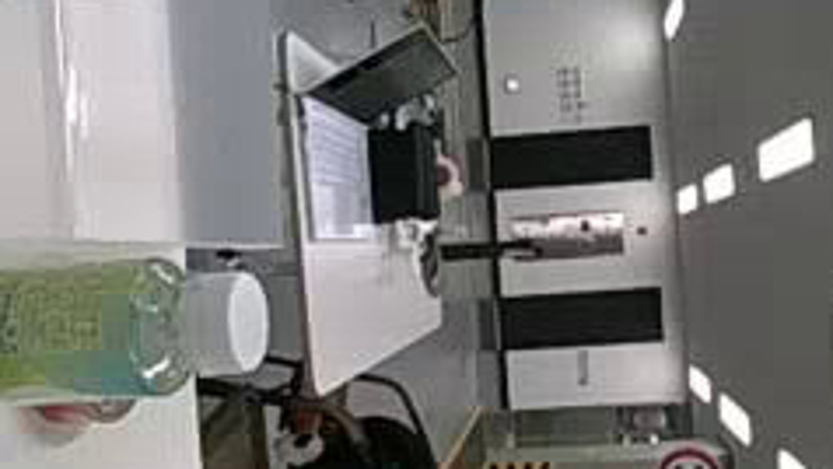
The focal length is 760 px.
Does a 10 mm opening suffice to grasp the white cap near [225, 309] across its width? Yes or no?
No.
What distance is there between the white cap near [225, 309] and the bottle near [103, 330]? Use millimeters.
Approximately 43 mm.
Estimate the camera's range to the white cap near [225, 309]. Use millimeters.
Approximately 278 mm.
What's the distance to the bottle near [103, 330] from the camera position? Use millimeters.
Approximately 270 mm.
